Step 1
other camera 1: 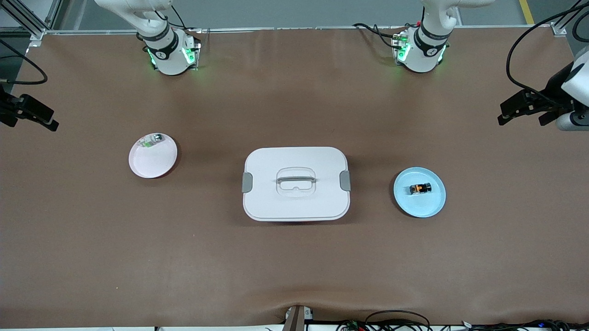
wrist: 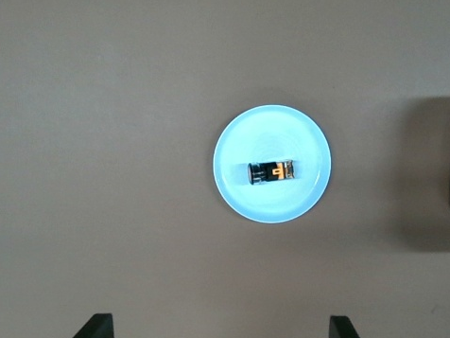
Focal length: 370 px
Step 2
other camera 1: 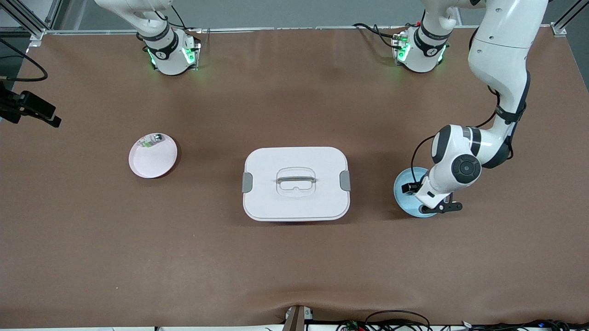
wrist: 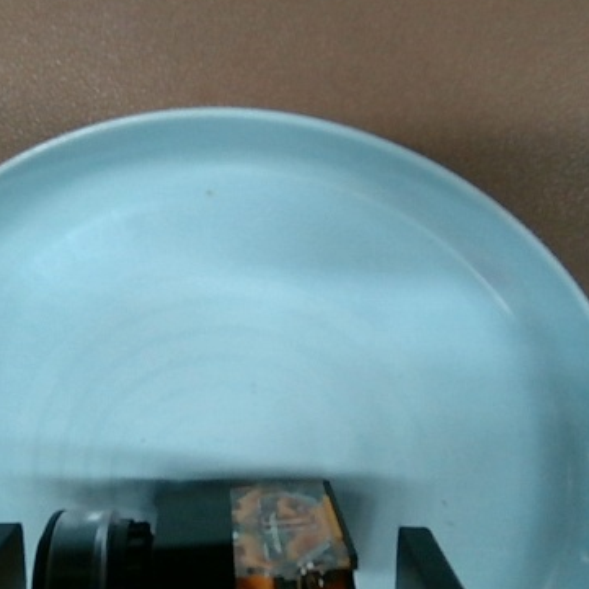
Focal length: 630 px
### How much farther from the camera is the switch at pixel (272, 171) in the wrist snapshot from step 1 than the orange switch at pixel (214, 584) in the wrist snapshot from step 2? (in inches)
17.0 inches

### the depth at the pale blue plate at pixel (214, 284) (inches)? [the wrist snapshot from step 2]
5.6 inches

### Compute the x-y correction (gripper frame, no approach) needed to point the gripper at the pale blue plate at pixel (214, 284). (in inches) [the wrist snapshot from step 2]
0.1 inches to the right / 2.8 inches up

